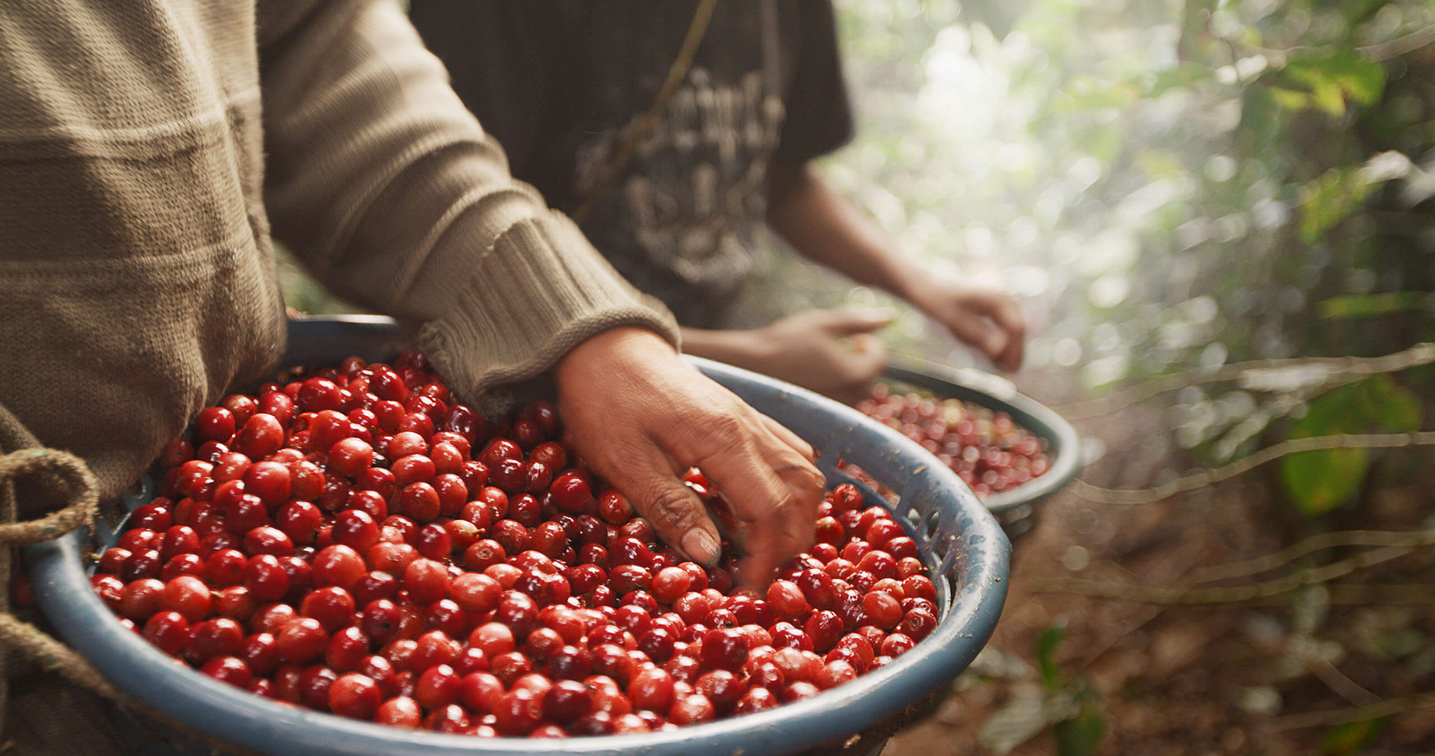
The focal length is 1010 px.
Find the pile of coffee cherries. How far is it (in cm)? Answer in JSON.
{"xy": [475, 571], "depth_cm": 43.0}
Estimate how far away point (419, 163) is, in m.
0.49
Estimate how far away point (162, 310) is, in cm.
36.7
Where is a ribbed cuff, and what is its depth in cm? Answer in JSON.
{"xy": [531, 311], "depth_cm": 46.8}
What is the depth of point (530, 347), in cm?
46.9
